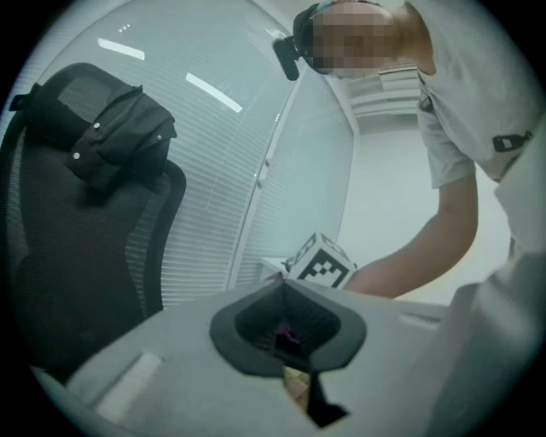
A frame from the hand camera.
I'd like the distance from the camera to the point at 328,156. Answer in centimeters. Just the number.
100.4
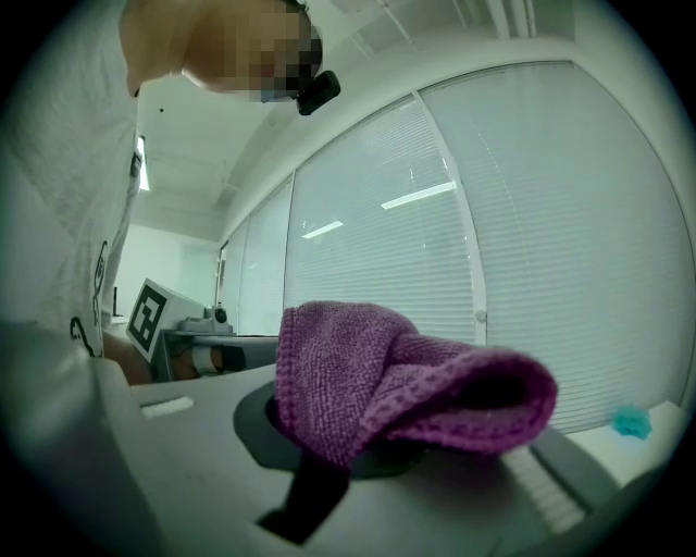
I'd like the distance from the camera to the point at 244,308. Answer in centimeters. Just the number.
171.8
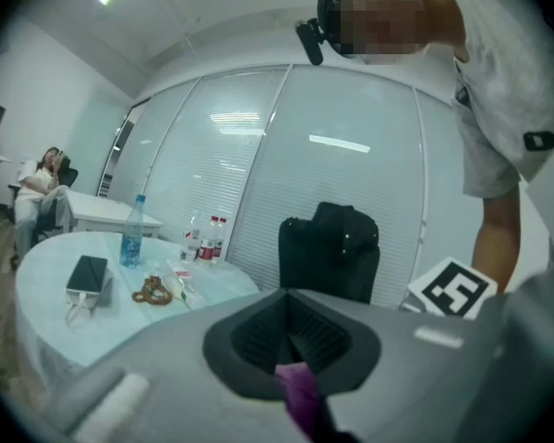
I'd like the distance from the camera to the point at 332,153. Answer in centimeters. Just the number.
82.7
